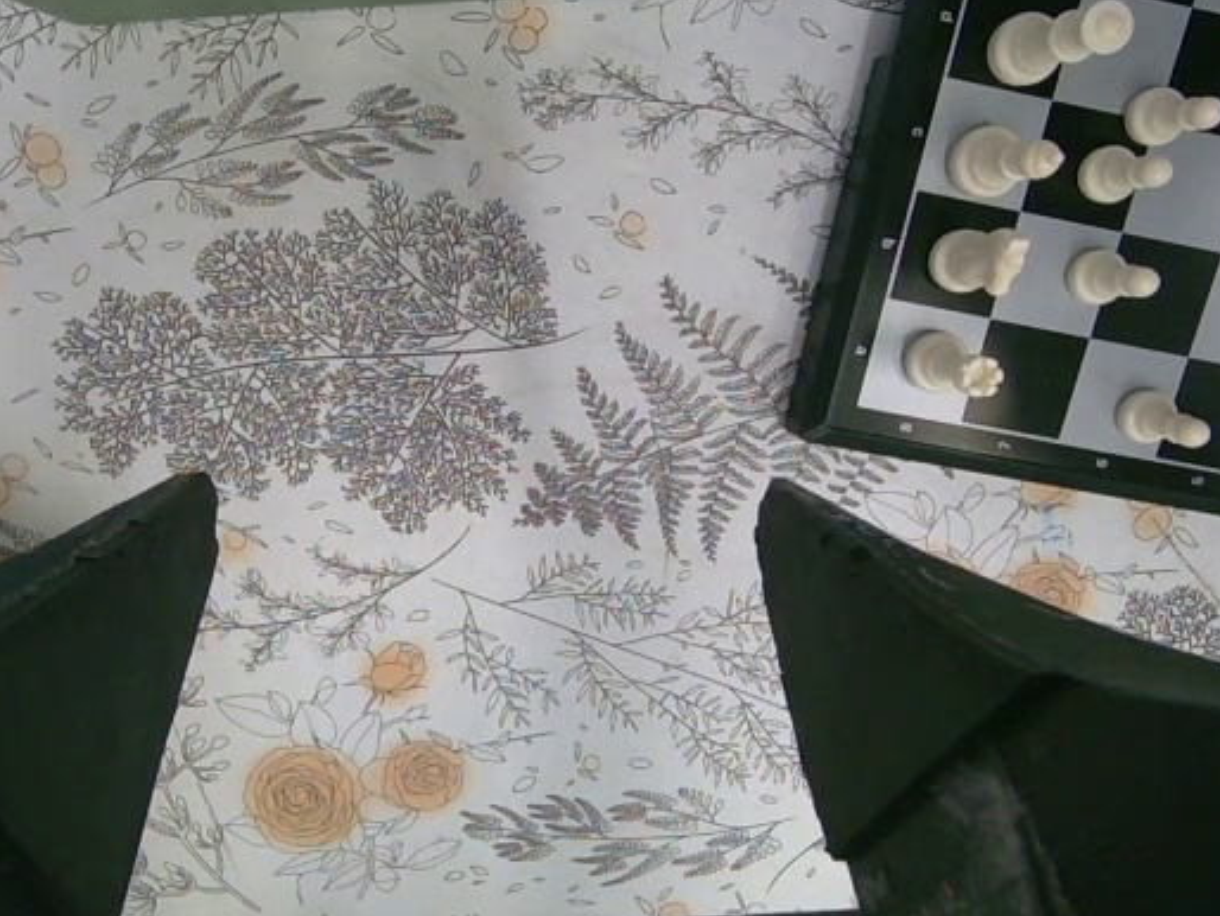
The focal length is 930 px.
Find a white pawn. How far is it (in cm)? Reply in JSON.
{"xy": [1028, 46], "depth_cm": 24.8}
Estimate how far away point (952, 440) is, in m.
0.277
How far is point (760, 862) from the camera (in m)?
0.320
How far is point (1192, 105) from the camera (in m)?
0.247
